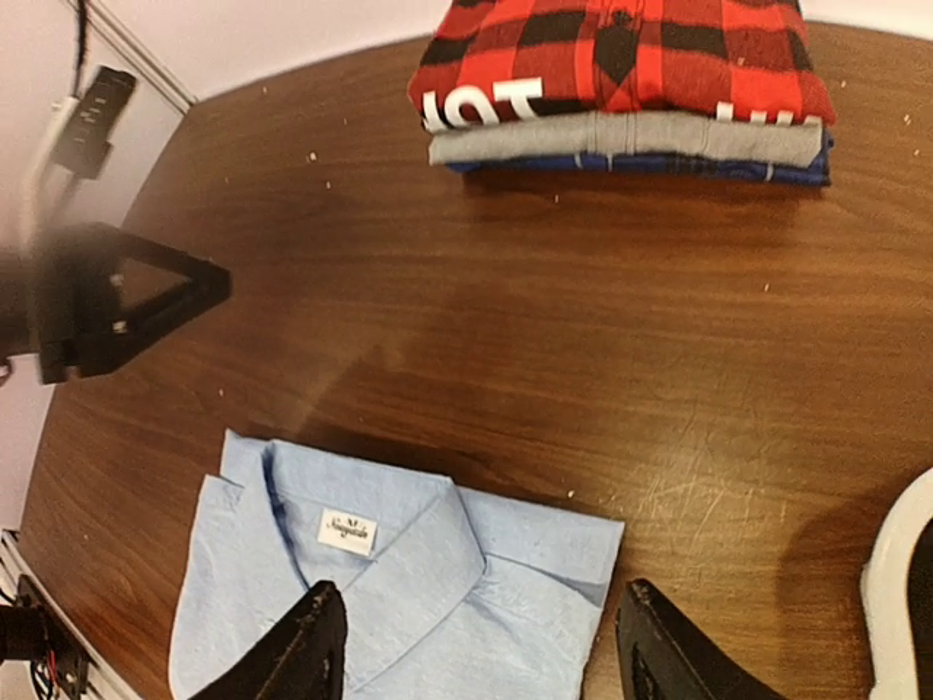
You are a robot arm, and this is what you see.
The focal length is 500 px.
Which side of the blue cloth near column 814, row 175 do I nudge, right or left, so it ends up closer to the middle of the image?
right

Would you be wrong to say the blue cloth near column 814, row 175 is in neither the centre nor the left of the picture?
no

